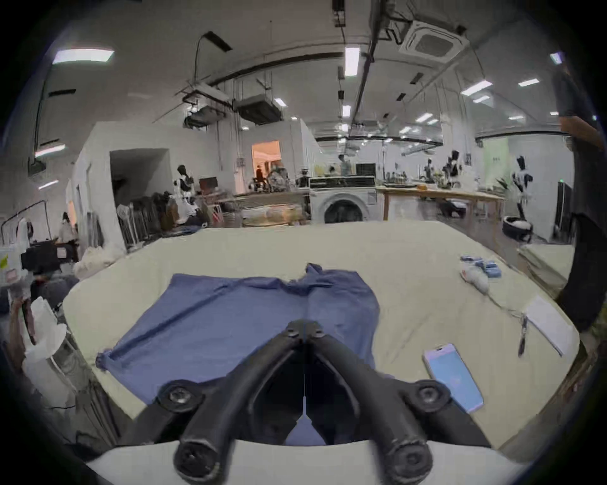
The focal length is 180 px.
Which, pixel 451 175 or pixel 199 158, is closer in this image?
pixel 451 175

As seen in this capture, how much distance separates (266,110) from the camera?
4607 mm

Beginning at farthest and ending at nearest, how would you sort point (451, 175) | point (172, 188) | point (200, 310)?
point (172, 188)
point (451, 175)
point (200, 310)

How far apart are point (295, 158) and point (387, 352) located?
664.7 centimetres

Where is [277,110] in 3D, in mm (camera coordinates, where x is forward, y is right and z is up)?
(5247, -913, 4739)

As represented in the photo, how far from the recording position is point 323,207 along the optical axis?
1.594m

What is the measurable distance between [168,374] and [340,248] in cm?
71.0

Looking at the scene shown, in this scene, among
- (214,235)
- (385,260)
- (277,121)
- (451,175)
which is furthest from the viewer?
(277,121)

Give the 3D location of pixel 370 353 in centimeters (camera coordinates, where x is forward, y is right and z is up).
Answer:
(27.2, 12.3, -20.2)

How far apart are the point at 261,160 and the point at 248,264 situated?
21.708 feet

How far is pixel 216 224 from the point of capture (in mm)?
4221

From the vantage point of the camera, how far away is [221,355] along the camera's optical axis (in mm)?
288

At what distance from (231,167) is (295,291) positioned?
6521 mm

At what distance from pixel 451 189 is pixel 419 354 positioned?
207.7 cm

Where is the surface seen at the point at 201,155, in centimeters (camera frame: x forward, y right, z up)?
(505.6, -348.1, 297.6)

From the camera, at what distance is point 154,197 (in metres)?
3.804

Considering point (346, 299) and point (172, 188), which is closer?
point (346, 299)

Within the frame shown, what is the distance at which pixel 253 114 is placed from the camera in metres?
4.734

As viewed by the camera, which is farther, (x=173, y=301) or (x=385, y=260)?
(x=385, y=260)

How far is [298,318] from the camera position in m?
0.389

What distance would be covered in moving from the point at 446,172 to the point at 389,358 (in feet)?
17.505

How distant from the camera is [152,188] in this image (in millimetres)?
4201

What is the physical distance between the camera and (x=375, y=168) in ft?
23.803
